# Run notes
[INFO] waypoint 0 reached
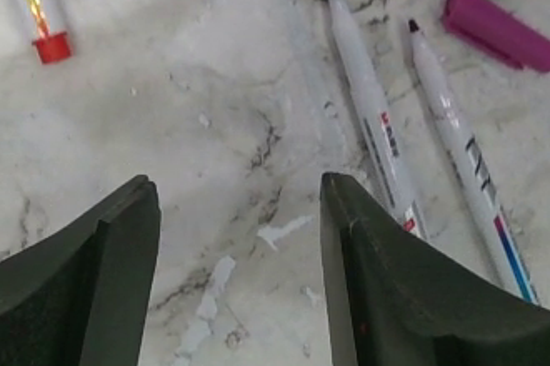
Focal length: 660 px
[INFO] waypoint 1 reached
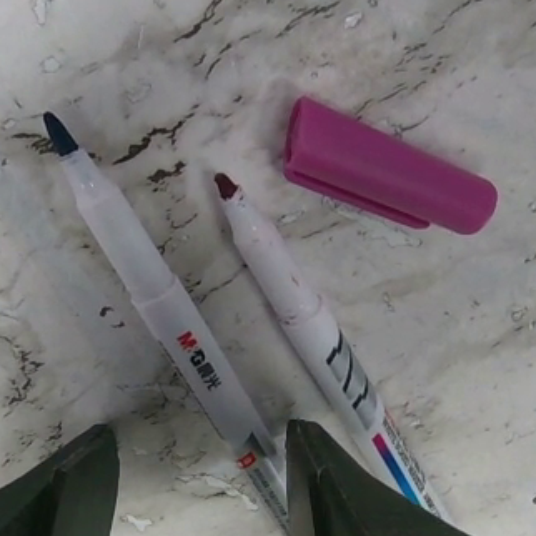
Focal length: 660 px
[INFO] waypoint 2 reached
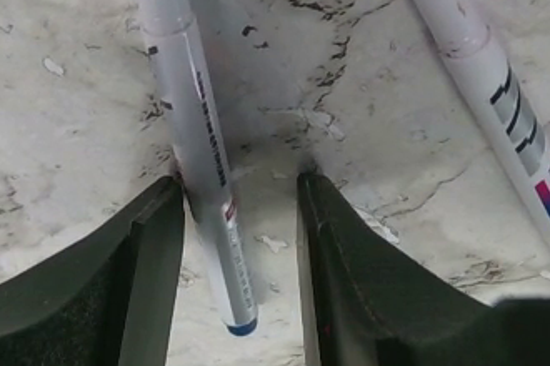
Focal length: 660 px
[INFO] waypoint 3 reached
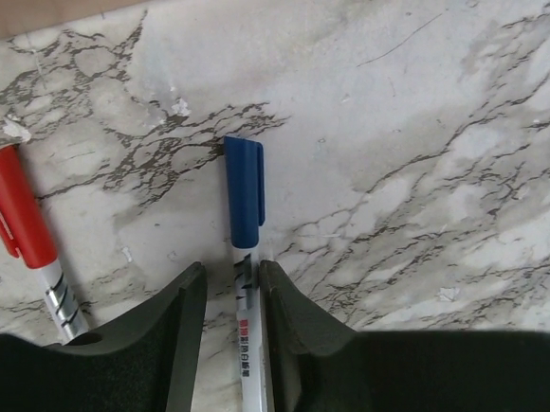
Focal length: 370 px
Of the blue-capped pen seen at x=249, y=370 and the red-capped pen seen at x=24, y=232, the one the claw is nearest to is the blue-capped pen.
